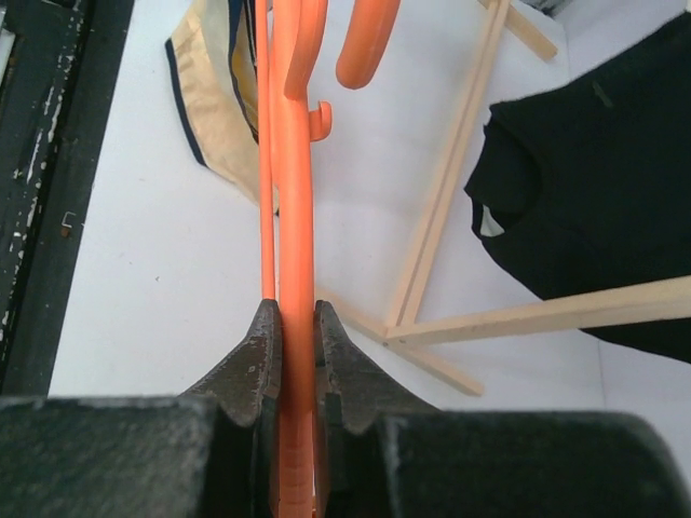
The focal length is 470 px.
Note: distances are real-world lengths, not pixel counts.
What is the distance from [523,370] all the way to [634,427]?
629 mm

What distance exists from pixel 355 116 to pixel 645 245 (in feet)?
1.200

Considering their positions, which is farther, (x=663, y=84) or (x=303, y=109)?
(x=663, y=84)

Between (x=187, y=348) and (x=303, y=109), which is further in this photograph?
(x=187, y=348)

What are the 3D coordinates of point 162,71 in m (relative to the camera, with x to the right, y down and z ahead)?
(-0.187, -0.191, 0.457)

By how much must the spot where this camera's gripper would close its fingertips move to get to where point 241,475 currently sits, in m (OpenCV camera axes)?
(0.005, 0.003, -0.107)

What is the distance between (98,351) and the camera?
0.371 m

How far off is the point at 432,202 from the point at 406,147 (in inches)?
3.10

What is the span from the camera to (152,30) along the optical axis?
0.461 metres

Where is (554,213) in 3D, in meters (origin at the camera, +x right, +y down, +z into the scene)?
(0.134, -0.030, 0.314)

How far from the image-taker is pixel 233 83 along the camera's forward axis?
0.476 metres

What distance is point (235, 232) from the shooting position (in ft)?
1.503

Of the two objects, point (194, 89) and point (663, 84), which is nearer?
point (663, 84)

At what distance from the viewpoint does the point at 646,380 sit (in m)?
0.663

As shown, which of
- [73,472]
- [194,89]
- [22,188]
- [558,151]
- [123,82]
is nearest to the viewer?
[73,472]

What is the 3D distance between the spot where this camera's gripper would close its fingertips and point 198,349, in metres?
0.297

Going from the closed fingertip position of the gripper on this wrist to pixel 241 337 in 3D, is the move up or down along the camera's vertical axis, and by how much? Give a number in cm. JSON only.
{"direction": "down", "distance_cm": 5.7}

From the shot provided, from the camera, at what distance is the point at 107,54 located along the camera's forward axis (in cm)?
43.3

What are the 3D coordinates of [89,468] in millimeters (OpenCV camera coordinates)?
(-18, 14, 30)

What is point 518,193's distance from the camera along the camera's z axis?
31.8 centimetres

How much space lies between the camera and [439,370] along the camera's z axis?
533mm

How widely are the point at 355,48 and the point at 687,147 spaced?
0.669 feet

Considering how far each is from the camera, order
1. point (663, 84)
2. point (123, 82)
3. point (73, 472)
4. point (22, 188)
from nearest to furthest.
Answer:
point (73, 472) < point (663, 84) < point (22, 188) < point (123, 82)

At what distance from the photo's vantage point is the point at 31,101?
1.258 ft

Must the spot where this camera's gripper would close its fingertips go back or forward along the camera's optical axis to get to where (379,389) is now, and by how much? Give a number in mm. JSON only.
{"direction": "back", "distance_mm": 67}

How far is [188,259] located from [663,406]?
0.631 meters

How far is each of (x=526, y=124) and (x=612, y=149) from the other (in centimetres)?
4.6
